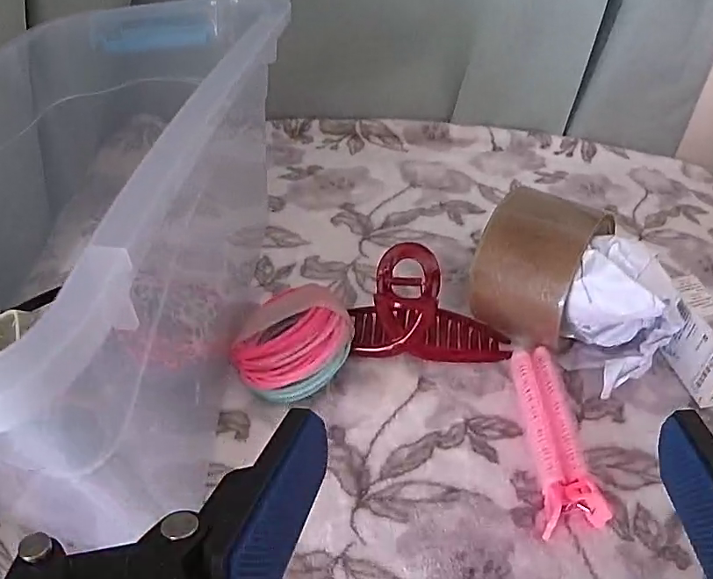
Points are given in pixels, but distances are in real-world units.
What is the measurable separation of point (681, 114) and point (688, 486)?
0.491 metres

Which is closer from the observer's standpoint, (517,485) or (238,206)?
(517,485)

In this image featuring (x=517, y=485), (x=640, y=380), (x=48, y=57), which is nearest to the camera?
(x=517, y=485)

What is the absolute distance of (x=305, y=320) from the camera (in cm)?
27.6

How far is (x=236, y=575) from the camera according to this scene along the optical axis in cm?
7.3

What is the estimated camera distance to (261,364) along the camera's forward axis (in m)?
0.273

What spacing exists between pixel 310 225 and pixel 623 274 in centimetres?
23.3

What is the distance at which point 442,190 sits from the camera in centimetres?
42.8

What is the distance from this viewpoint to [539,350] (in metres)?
0.282

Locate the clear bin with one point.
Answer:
(54, 235)

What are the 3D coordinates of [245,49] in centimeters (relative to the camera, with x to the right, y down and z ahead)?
(-5.7, -11.0, 23.3)

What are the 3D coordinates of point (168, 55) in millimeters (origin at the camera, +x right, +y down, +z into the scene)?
(-137, -155, 332)

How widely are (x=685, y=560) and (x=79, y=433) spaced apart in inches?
10.27

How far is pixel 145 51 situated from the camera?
0.330 m

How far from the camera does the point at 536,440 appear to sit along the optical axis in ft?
0.810

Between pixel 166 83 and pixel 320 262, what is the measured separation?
0.170 metres

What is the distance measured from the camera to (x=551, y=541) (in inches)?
8.78

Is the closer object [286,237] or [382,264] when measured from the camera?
[382,264]

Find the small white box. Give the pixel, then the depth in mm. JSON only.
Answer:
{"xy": [708, 344], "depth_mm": 253}
